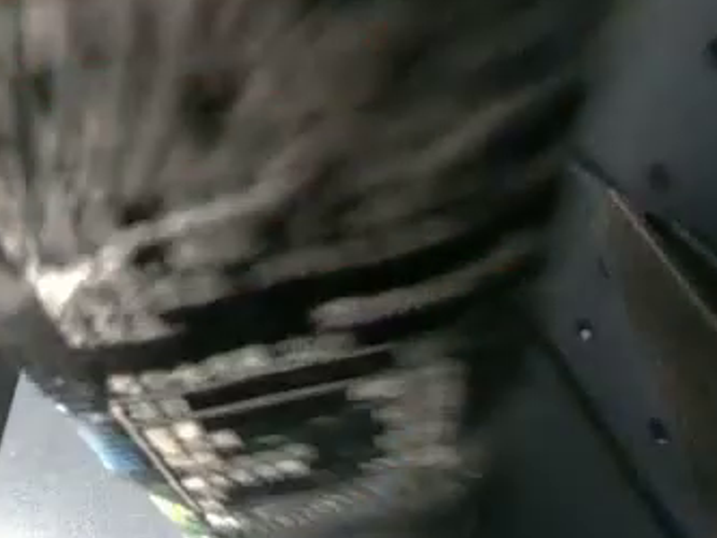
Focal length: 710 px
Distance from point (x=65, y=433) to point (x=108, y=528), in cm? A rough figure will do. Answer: 3 cm
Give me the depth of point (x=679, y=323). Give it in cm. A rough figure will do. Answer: 10 cm
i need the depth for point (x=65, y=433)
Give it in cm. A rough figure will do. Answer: 19 cm
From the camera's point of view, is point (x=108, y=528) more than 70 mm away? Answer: yes
